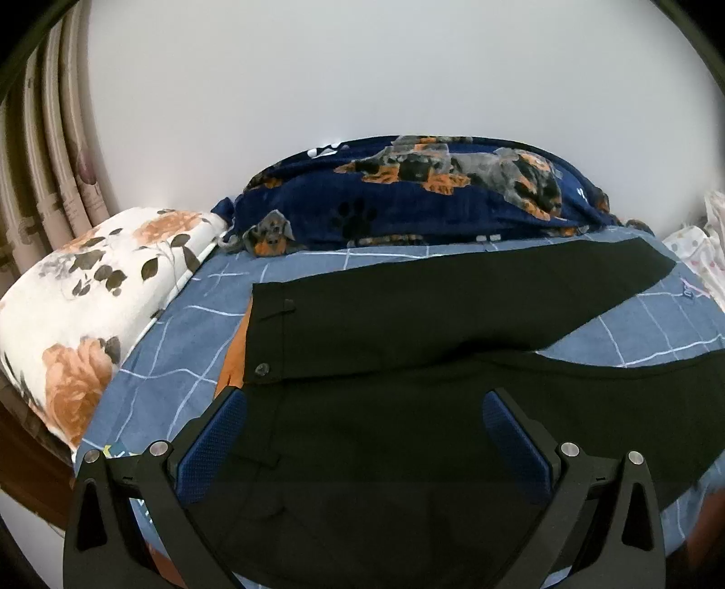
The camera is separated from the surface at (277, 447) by 212 mm.
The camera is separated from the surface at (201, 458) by 68 mm.
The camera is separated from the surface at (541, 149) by 460 mm.
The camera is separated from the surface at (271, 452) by 208 mm.
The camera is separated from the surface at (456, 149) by 463 mm.
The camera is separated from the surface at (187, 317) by 365 mm.
